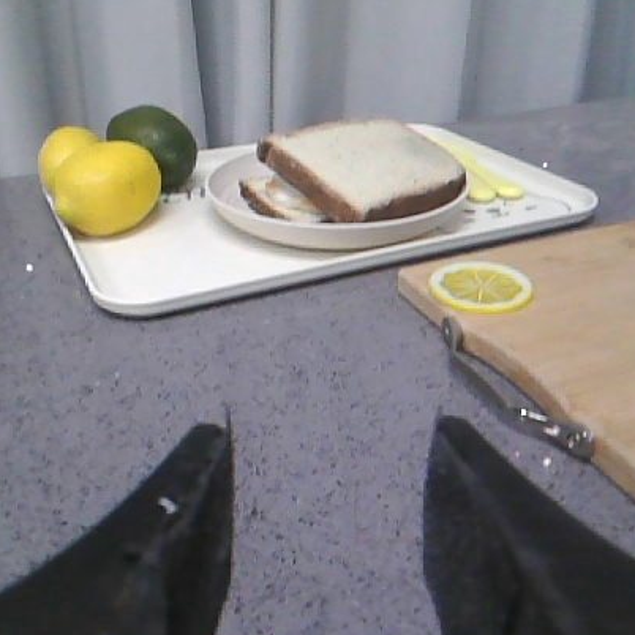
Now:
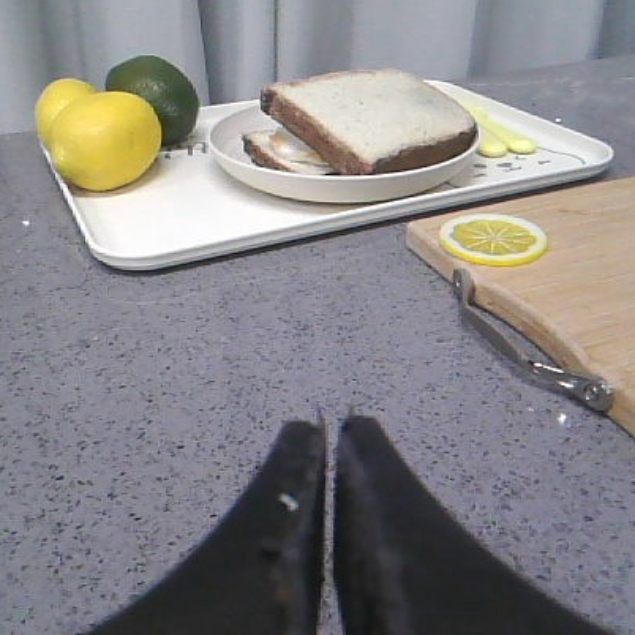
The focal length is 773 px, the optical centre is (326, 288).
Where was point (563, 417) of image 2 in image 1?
[547, 463]
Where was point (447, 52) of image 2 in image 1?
[438, 95]
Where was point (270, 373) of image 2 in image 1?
[267, 418]
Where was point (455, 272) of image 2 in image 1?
[444, 319]
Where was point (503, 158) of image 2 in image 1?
[491, 204]
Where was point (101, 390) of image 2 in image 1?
[103, 436]
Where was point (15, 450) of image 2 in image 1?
[19, 496]
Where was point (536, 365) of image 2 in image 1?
[521, 412]
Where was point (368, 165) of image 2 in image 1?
[361, 213]
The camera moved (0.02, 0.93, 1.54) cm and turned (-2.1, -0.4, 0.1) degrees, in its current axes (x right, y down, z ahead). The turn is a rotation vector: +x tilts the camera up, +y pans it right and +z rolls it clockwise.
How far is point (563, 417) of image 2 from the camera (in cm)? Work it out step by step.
Same point in image 1: (547, 463)
Lens distortion: small
Corrected for the turn = (547, 463) rotated by (2.1, 0.4, -0.1) degrees = (551, 433)
Disparity in y = 433 - 417 = 16 px
Pixels from centre = 433 - 288 = 145 px
Depth = (focal length * move down - pixels from centre * move ahead) / disparity = (773 * 0.93 - 145 * 1.54) / 16 = (718.89 - 223.3) / 16 = 495.59 / 16 = 31.0 cm
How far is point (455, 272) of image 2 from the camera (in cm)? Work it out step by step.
Same point in image 1: (444, 319)
Lens distortion: small
Corrected for the turn = (444, 319) rotated by (2.1, 0.4, -0.1) degrees = (449, 290)
Disparity in y = 290 - 272 = 18 px
Pixels from centre = 290 - 288 = 2 px
Depth = (focal length * move down - pixels from centre * move ahead) / disparity = (773 * 0.93 - 2 * 1.54) / 18 = (718.89 - 3.08) / 18 = 715.81 / 18 = 39.8 cm
